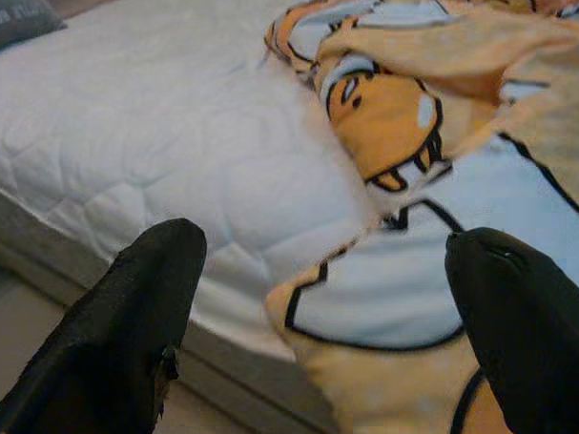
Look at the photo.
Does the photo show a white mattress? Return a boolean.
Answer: true
